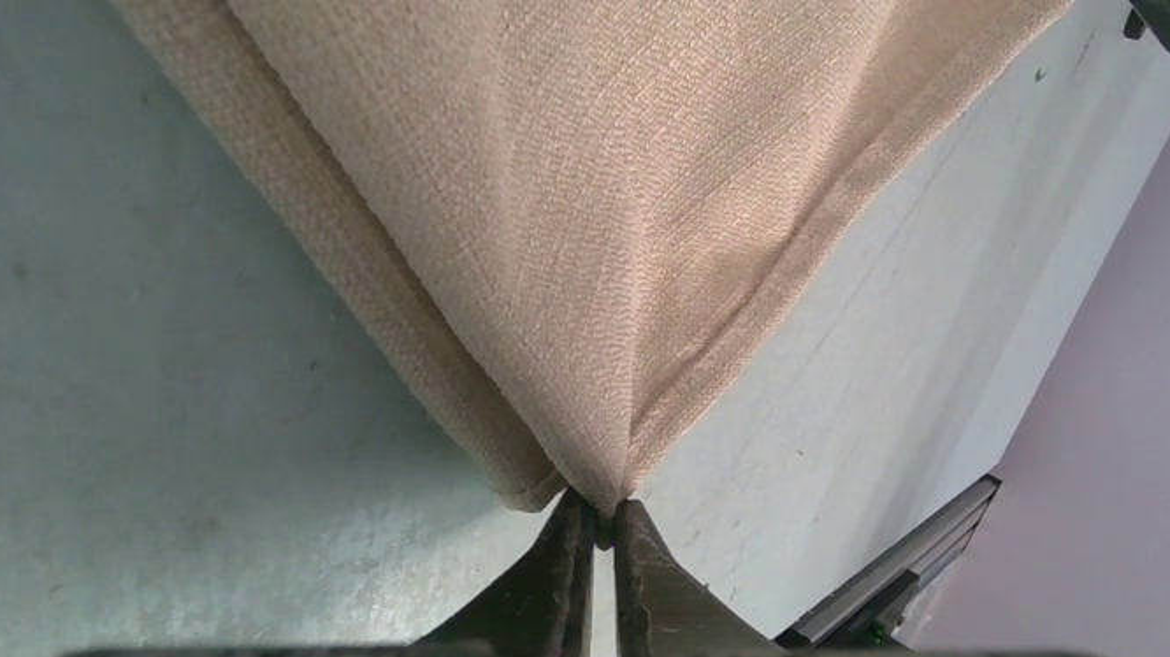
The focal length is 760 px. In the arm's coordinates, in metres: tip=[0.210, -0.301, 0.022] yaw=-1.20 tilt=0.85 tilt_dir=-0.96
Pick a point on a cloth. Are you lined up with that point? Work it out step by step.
Cloth: at (566, 176)
Where the gripper would land if lowered straight down: (557, 482)
Offset right in the picture ~ -0.001 m
Offset up in the picture ~ 0.068 m
Picture right, in the arm's axes = (cos(yaw), sin(yaw)) = (cos(-1.20), sin(-1.20)) = (0.362, -0.932)
Picture up, in the arm's axes = (-sin(yaw), cos(yaw)) = (0.932, 0.362)
Move = offset right * picture right + offset up * picture up = -0.001 * (0.362, -0.932) + 0.068 * (0.932, 0.362) = (0.063, 0.026) m
Goal = tip + move = (0.210, -0.301) + (0.063, 0.026) = (0.273, -0.275) m
Length of the move = sqrt(0.063**2 + 0.026**2) = 0.068 m
Lined up (within 0.02 m)? 0.068 >= 0.02, so no
